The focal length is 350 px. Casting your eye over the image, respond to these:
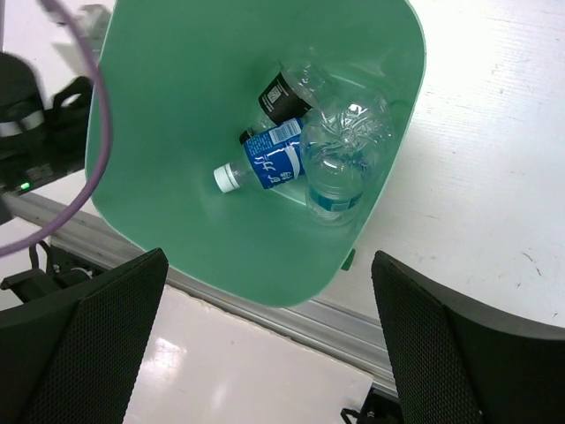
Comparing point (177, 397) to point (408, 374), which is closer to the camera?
point (408, 374)

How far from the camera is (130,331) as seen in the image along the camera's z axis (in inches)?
4.58

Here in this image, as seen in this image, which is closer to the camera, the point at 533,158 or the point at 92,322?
the point at 92,322

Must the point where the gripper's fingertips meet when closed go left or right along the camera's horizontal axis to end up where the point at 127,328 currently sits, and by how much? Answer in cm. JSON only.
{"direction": "left", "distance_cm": 4.5}

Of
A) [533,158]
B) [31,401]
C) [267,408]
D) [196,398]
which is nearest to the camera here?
[31,401]

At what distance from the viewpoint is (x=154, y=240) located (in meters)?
0.272

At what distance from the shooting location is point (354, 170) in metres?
0.242

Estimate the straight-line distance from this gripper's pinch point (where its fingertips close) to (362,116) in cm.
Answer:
14.6

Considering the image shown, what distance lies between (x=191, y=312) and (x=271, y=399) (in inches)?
7.43

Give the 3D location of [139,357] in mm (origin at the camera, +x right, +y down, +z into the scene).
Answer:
(-52, 51, 125)

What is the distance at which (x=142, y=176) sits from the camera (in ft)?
0.987

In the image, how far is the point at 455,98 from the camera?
0.396m

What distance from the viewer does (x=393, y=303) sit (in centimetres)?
12.1

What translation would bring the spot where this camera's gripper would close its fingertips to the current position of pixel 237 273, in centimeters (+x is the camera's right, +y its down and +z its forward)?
(-2.9, 2.6, 11.4)

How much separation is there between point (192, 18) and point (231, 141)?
178 millimetres

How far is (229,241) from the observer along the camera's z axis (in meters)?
0.316

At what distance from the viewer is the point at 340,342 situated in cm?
49.5

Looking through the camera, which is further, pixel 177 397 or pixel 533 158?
pixel 177 397

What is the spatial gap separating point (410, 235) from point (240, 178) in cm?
22.5

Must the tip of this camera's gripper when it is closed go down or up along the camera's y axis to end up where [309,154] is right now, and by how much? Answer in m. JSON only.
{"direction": "up", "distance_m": 0.062}

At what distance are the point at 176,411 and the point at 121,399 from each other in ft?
1.956

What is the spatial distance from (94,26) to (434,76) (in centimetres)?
35.6

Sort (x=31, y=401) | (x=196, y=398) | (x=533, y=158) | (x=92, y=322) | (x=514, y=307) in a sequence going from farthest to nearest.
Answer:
(x=196, y=398) → (x=514, y=307) → (x=533, y=158) → (x=92, y=322) → (x=31, y=401)

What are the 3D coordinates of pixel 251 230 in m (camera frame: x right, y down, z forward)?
(-0.032, 0.014, 0.352)

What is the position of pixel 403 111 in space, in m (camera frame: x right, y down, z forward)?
(0.071, -0.062, 0.201)

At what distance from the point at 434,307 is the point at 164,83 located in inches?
11.28

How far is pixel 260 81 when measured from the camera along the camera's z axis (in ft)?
1.403
